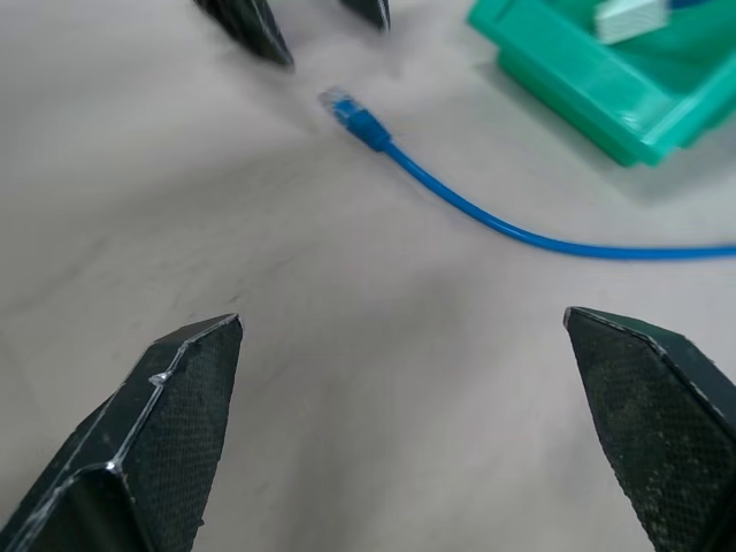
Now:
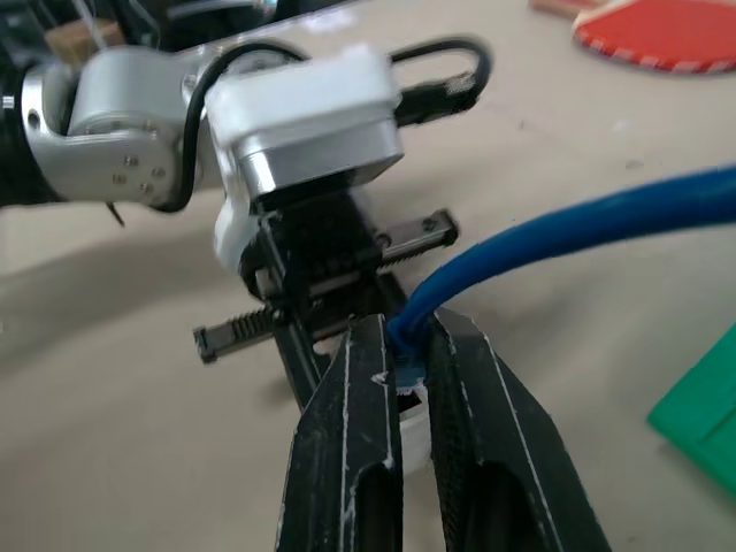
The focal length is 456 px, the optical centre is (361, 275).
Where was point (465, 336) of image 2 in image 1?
on the gripper
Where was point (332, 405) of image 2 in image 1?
on the gripper
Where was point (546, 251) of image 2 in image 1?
on the gripper
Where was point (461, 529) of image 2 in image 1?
on the gripper
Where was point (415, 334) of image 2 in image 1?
on the gripper
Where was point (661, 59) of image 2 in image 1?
out of view
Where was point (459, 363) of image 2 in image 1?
on the gripper
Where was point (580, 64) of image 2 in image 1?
out of view
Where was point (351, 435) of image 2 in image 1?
on the gripper
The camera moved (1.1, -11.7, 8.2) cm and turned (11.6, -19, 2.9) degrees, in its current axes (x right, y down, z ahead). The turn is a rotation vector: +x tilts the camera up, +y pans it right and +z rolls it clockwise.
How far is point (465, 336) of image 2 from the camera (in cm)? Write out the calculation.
Match in image 1: it moves with the camera, so can't triangulate
Estimated depth ≈ 8.0 cm
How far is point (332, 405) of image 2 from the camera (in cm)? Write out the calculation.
Match in image 1: it moves with the camera, so can't triangulate
Estimated depth ≈ 6.7 cm
